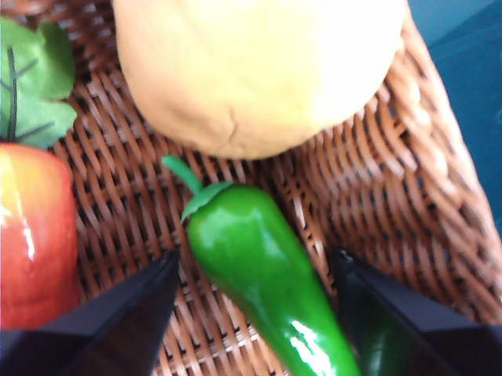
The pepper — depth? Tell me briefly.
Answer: Close to 11.4 cm.
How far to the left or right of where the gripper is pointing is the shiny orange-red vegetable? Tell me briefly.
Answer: Roughly 6.7 cm left for the shiny orange-red vegetable.
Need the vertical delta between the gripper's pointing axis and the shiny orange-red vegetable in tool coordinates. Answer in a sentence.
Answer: Nudge it 2.1 cm up.
